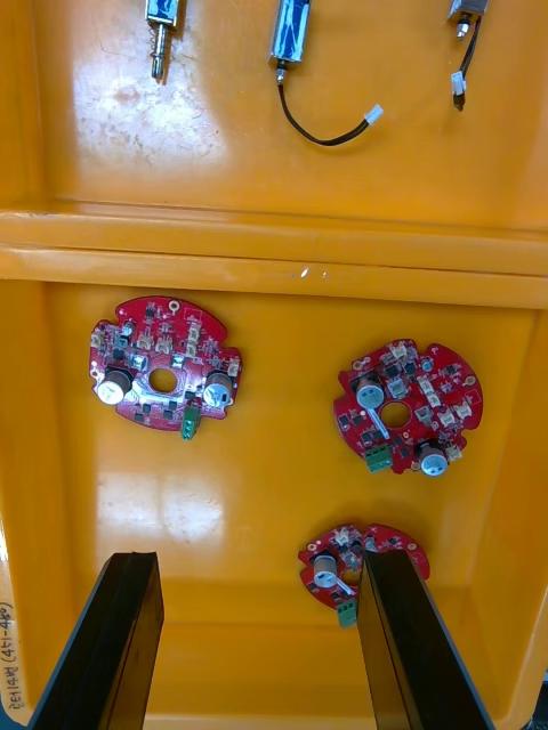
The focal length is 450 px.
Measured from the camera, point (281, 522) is 32.1 cm away.
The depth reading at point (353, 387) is 27.9 cm.
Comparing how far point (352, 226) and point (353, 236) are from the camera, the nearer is point (353, 236).
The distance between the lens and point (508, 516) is 29.7 cm.
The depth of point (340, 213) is 25.8 cm.
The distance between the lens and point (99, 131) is 24.3 cm.
